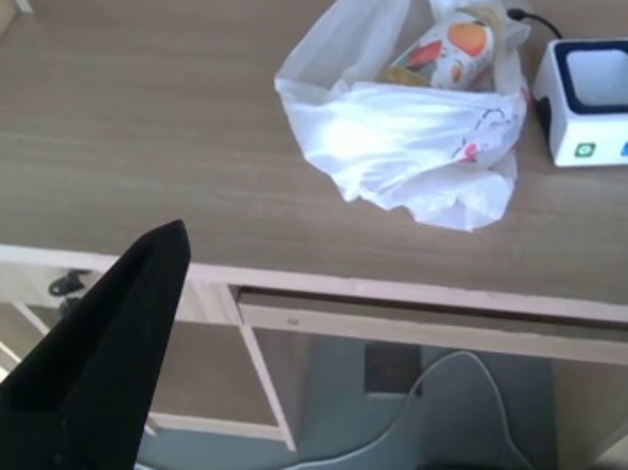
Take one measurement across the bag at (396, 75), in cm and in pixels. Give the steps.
Physical size: about 21.1 cm
Edges: (295, 46), (525, 114)
Size in the image = sqrt((525 - 295)^2 + (114 - 46)^2) = 240 px
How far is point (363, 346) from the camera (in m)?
1.226
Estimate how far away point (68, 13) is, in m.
0.688
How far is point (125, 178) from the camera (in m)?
0.550
